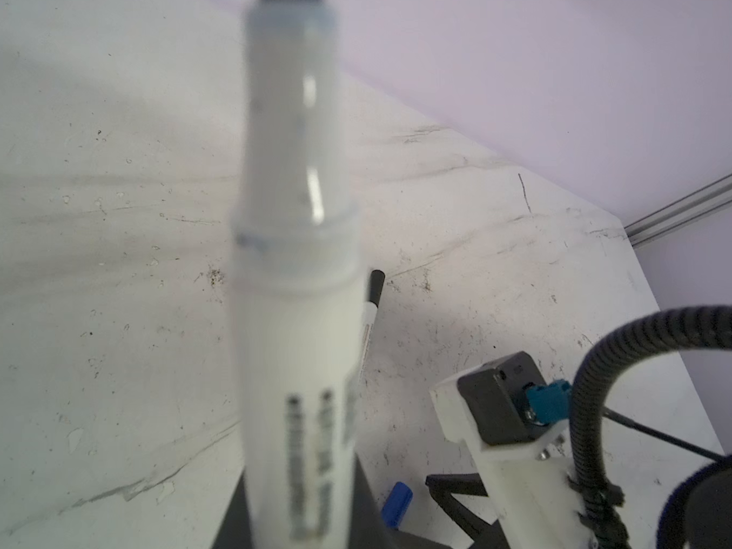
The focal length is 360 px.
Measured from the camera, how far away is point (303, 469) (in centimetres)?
5.6

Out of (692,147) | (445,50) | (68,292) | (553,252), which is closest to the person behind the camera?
(68,292)

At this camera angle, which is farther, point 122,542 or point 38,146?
point 38,146

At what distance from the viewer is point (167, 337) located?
222mm

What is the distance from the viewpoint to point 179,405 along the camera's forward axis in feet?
0.70

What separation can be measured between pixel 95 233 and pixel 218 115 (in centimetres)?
15.6

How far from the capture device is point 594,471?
167 millimetres

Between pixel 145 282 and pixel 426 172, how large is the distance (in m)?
0.35

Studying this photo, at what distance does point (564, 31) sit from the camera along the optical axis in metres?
0.45

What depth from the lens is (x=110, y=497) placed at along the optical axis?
7.03 inches

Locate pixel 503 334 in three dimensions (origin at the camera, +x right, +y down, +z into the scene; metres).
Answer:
(0.139, 0.057, 0.421)

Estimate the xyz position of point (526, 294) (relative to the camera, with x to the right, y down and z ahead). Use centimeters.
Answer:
(18.6, 2.0, 47.8)

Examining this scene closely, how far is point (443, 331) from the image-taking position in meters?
0.37

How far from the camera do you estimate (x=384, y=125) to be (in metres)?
0.46

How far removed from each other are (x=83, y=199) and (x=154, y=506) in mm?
187

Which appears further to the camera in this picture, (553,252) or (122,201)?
(553,252)

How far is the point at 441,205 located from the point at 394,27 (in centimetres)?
20.1

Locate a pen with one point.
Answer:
(293, 325)
